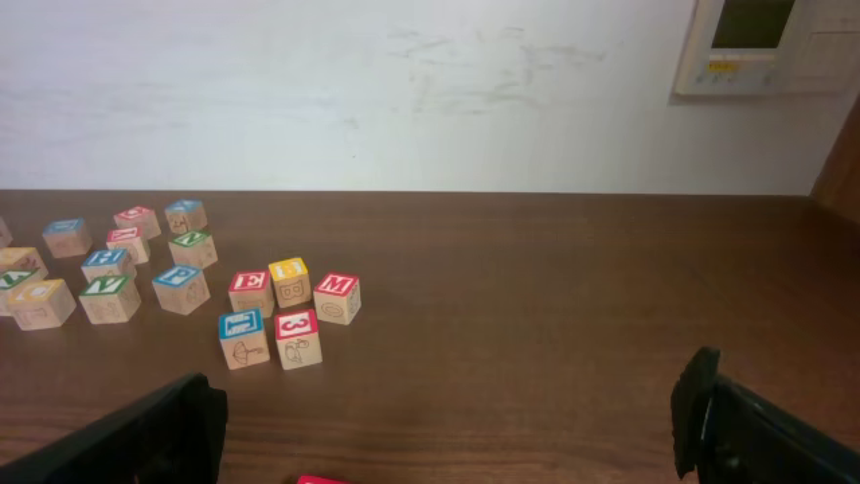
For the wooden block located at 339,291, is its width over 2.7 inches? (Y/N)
N

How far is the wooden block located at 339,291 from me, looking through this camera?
14.4 inches

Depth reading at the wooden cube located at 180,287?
14.7 inches

